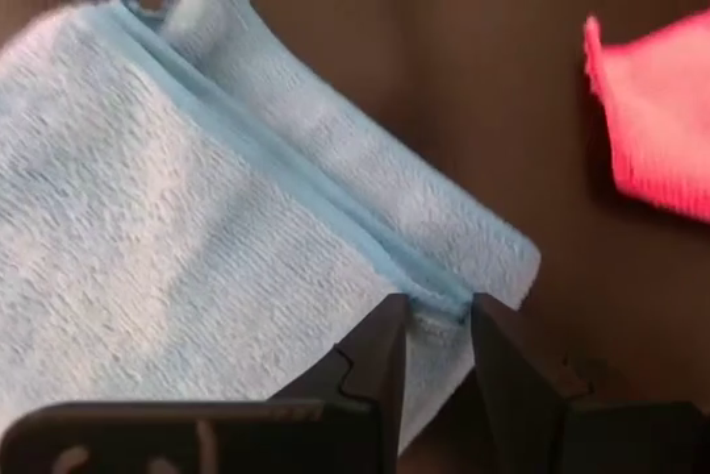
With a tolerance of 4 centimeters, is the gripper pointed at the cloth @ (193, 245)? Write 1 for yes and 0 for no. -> 0
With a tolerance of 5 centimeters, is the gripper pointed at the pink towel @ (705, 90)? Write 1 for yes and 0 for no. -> 0
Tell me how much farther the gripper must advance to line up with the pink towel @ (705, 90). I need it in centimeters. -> 3.0 centimeters
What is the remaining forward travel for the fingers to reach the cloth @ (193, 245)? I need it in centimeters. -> 2.8 centimeters
